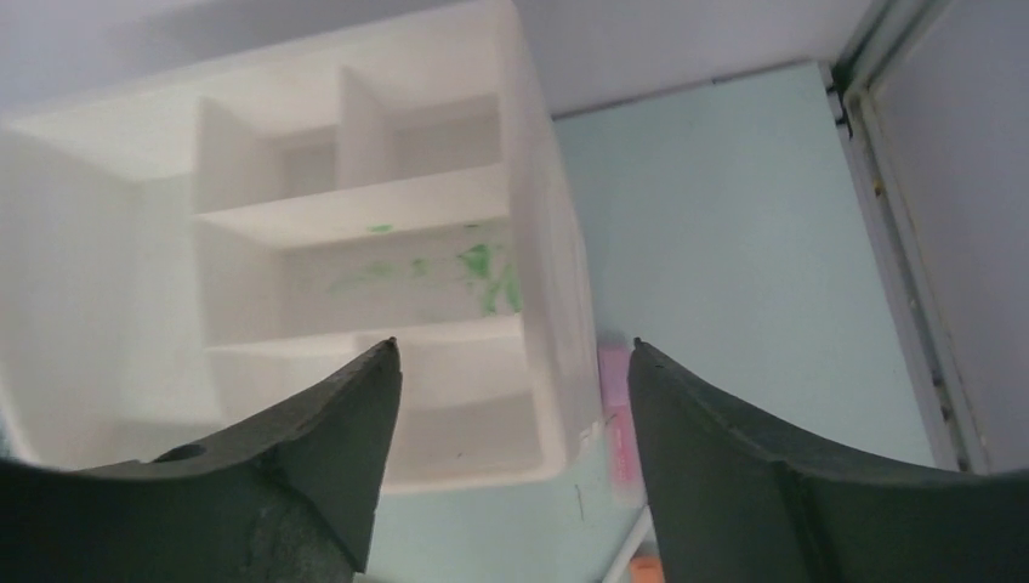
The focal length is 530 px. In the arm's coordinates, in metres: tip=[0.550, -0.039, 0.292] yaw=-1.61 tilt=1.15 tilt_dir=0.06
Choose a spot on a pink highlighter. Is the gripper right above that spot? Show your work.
Pink highlighter: pixel (612, 355)
Spot straight below the gripper: (524, 357)
Gap right in the picture ≈ 0.017 m
Gap up in the picture ≈ 0.031 m
Picture right, in the arm's axes = (cos(yaw), sin(yaw)) = (cos(-1.61), sin(-1.61)) = (-0.039, -0.999)
Picture up, in the arm's axes = (-sin(yaw), cos(yaw)) = (0.999, -0.039)
Move = gap right · picture right + gap up · picture up = 0.017 · (-0.039, -0.999) + 0.031 · (0.999, -0.039) = (0.030, -0.018) m
Target = tip + move = (0.550, -0.039) + (0.030, -0.018) = (0.580, -0.057) m
Distance to move = √(0.030² + (-0.018)²) = 0.035 m
Lined up (within 0.02 m)? 0.035 ≥ 0.02, so no
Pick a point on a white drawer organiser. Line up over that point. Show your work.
White drawer organiser: pixel (294, 203)
Spot straight below the gripper: (524, 357)
Gap right in the picture ≈ -0.088 m
Gap up in the picture ≈ 0.060 m
Picture right, in the arm's axes = (cos(yaw), sin(yaw)) = (cos(-1.61), sin(-1.61)) = (-0.039, -0.999)
Picture up, in the arm's axes = (-sin(yaw), cos(yaw)) = (0.999, -0.039)
Move = gap right · picture right + gap up · picture up = -0.088 · (-0.039, -0.999) + 0.060 · (0.999, -0.039) = (0.063, 0.086) m
Target = tip + move = (0.550, -0.039) + (0.063, 0.086) = (0.613, 0.047) m
Distance to move = √(0.063² + 0.086²) = 0.107 m
Lined up already (within 0.02 m)? 0.107 ≥ 0.02, so no
